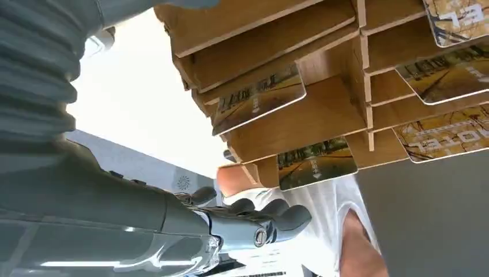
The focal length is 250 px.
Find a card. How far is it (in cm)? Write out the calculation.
Location: (321, 161)
Edges: (278, 172), (351, 154)
Size in the image = √((351 - 278)² + (172 - 154)²) = 75 px
Physical size ≈ 5.2 cm
Depth = focal length × physical size / size in the image = 250 × 5.2 / 75 = 17.3 cm
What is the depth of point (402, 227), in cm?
27.3
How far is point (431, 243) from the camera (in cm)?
25.5
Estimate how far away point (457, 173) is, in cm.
27.8
